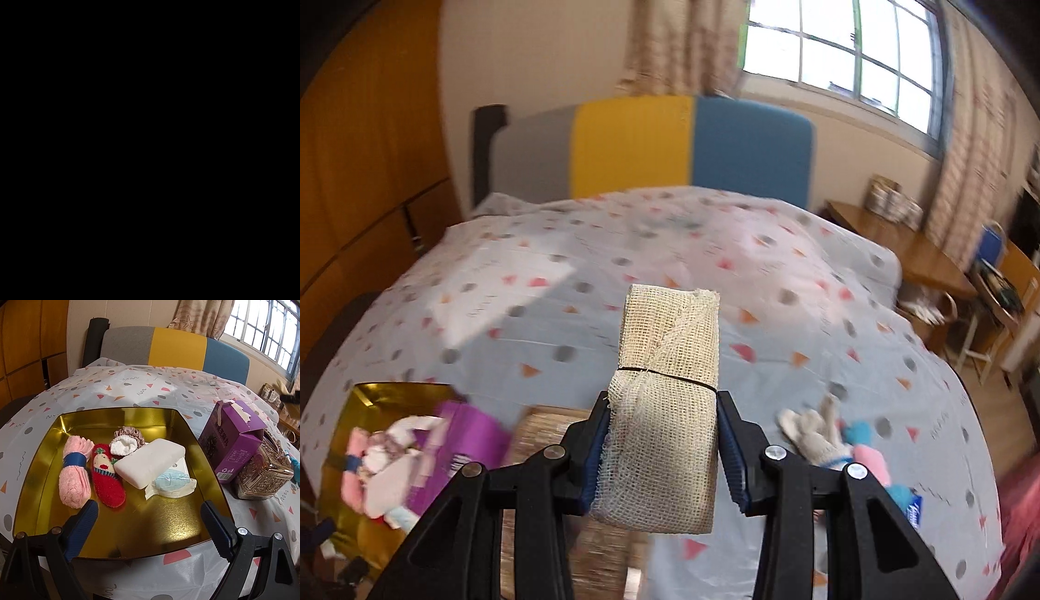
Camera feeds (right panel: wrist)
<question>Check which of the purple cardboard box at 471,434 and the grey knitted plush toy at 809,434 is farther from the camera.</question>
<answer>The grey knitted plush toy</answer>
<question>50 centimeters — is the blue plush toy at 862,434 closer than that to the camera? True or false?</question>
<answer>True</answer>
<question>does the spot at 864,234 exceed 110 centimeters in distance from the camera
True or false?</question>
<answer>False</answer>
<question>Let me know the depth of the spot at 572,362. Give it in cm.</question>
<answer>36.9 centimeters</answer>
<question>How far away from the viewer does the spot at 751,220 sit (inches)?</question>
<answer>22.5 inches</answer>
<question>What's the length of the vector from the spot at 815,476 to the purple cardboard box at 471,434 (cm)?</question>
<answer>20.6 centimeters</answer>
